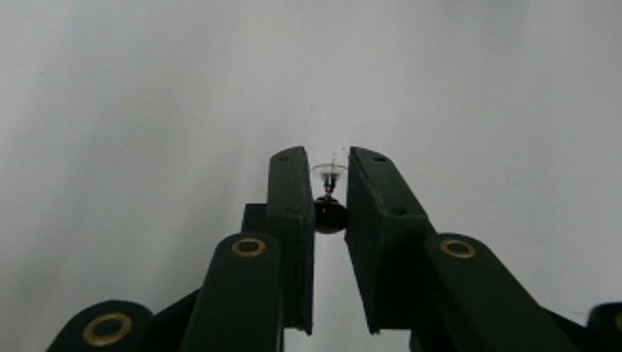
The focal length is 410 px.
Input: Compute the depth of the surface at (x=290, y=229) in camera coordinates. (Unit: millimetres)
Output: Looks like 78 mm.
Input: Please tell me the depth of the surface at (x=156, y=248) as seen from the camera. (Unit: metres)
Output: 0.150 m from the camera.
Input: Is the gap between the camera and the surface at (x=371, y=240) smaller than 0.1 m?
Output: yes
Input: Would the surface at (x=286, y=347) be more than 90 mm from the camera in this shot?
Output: yes
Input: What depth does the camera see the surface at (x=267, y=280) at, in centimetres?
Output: Around 6.3 cm.
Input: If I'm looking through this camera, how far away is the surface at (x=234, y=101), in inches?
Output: Roughly 6.6 in from the viewpoint.
